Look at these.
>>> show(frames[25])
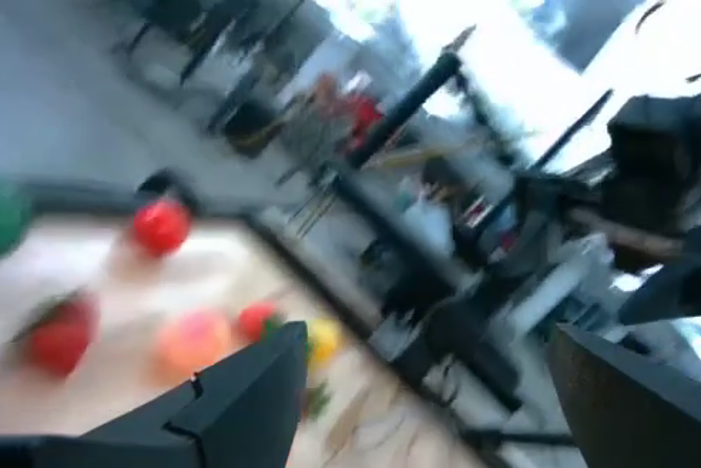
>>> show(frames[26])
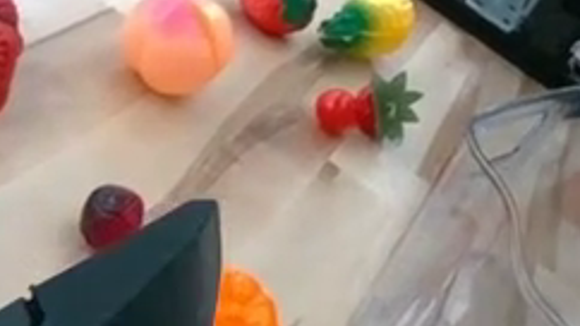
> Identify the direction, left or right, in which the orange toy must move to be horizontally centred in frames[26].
right
